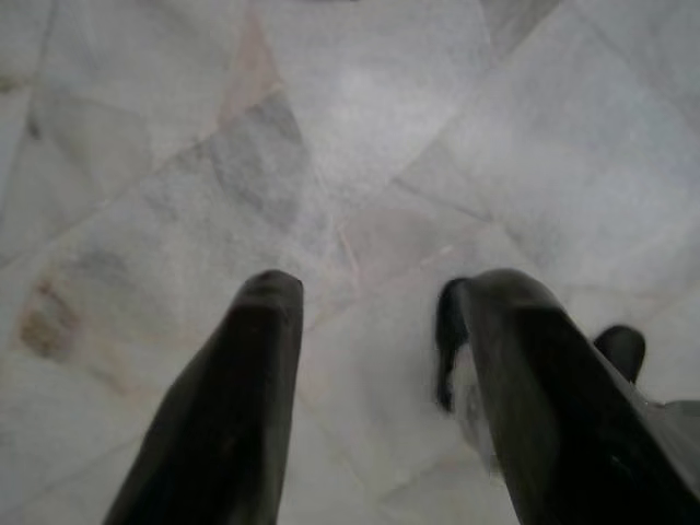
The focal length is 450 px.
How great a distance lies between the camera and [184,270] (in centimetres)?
63.7

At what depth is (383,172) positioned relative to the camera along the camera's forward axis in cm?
61.4

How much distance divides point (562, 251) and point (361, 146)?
1.031ft

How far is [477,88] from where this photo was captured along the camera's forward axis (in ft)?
1.98

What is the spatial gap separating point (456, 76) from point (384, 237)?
0.24 m

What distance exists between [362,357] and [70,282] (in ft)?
1.44

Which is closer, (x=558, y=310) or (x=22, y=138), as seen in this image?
(x=558, y=310)

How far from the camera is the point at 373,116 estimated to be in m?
0.61

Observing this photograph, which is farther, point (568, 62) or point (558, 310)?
point (568, 62)

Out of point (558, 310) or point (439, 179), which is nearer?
point (558, 310)

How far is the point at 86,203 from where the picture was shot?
636 mm

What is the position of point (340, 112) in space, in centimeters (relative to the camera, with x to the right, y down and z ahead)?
(-1.4, -20.6, 61.0)

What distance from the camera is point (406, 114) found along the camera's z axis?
608 mm

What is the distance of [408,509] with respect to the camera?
0.66 m

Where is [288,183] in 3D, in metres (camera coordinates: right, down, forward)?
(-0.088, -0.110, 0.620)

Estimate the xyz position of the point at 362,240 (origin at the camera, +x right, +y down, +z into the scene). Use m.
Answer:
(0.016, -0.030, 0.623)

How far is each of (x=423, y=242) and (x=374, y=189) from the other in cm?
10.0

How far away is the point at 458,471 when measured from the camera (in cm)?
64.6

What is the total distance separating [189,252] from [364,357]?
0.29 meters

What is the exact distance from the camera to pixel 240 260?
0.63m

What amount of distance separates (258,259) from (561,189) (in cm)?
43.2
